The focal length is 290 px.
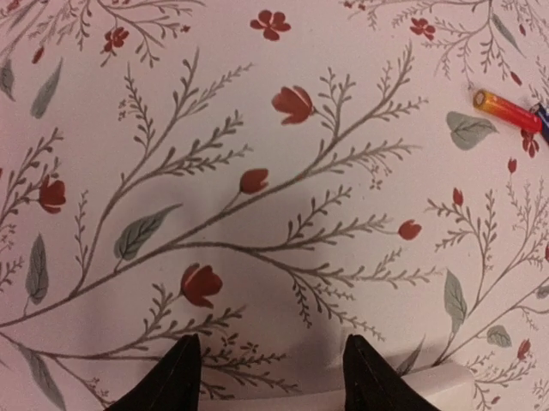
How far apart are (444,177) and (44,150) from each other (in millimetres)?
171

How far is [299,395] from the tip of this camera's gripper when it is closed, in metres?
0.025

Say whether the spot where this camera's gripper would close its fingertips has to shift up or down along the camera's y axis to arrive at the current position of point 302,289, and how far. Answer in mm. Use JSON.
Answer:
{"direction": "up", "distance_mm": 21}

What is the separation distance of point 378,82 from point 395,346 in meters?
0.107

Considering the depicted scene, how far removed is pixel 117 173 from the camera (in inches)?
3.97

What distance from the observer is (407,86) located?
108 mm

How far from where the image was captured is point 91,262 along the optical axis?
0.098 metres

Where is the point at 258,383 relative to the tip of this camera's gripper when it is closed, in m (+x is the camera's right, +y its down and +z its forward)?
(-0.005, 0.016, 0.003)

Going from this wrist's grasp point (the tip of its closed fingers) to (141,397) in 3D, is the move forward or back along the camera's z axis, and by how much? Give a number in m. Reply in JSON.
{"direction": "back", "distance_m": 0.037}

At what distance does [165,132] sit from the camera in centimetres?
10.3

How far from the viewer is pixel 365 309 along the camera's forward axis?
10.0cm

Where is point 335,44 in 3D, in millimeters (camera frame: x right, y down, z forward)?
(27, -66, 109)

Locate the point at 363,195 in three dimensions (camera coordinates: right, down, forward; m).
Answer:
(0.033, -0.002, 0.103)

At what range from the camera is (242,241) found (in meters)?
0.101

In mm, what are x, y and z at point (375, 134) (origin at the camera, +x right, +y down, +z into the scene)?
(40, -25, 106)

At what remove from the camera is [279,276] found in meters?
0.100

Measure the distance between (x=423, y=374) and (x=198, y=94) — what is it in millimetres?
144

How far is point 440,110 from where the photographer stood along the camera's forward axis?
0.354ft

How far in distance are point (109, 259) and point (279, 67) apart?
9.9cm

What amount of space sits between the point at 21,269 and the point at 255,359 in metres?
0.110

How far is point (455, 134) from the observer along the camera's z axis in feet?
0.352

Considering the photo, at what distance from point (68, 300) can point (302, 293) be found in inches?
3.74
